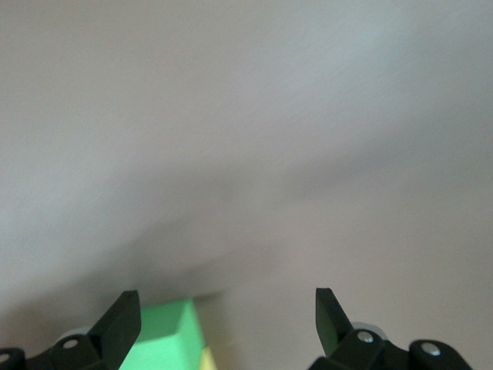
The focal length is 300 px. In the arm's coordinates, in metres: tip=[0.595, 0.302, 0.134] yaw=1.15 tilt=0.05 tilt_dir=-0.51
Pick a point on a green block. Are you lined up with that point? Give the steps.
Green block: at (170, 343)
Going straight down, the gripper lands at: (236, 224)
Gap right in the image ≈ -0.054 m
Gap up in the image ≈ -0.080 m
Image right, in the arm's axes = (cos(yaw), sin(yaw)) = (cos(1.15), sin(1.15)) = (0.408, 0.913)
Image up, in the arm's axes = (-sin(yaw), cos(yaw)) = (-0.913, 0.408)
Move = gap right × image right + gap up × image up = -0.054 × (0.408, 0.913) + (-0.080) × (-0.913, 0.408) = (0.051, -0.082) m
New position = tip + move = (0.595, 0.302) + (0.051, -0.082) = (0.646, 0.220) m
Length of the move = √(0.051² + (-0.082)²) = 0.097 m
Lined up (within 0.02 m)? 0.097 ≥ 0.02, so no
